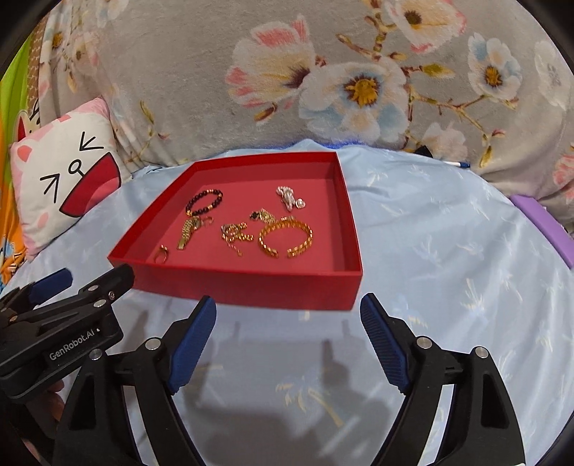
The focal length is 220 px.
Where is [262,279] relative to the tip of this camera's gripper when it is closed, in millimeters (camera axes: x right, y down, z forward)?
(-20, -10, 26)

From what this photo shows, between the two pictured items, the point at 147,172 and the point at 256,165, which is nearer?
the point at 256,165

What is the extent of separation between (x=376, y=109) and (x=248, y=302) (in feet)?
1.360

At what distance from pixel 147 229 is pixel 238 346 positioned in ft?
0.616

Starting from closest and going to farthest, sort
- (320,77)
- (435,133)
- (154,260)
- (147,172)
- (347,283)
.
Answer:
(347,283) → (154,260) → (320,77) → (435,133) → (147,172)

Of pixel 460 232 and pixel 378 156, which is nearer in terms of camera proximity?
pixel 460 232

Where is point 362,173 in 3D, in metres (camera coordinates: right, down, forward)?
(0.118, -0.109, 0.332)

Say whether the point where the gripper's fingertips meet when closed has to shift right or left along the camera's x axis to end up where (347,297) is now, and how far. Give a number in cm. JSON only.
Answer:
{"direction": "right", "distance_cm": 4.4}

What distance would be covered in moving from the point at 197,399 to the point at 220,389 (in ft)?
0.066

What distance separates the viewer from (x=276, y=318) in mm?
176

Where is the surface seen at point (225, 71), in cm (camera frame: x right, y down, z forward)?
(-12.3, -33.0, 32.5)

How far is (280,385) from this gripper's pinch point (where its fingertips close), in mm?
64

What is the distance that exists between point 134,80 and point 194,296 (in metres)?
0.520

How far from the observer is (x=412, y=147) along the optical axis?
40.9 cm

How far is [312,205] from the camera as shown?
0.971 ft

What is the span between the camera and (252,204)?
1.021 ft

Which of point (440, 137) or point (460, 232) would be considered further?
point (440, 137)

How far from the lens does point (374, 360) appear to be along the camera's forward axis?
0.455 ft

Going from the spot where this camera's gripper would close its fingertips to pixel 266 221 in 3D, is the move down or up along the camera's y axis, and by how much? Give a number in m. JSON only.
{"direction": "up", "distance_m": 0.061}

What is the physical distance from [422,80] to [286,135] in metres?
0.314

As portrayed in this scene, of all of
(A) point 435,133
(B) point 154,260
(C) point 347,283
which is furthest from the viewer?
(A) point 435,133

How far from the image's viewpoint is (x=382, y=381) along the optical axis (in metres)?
0.124

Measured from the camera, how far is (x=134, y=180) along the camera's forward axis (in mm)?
409

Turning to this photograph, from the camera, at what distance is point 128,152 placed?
477 mm

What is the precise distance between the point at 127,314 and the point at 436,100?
1.957 feet

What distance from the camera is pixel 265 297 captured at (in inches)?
6.75

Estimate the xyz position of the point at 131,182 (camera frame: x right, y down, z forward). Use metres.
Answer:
(-0.360, -0.133, 0.401)
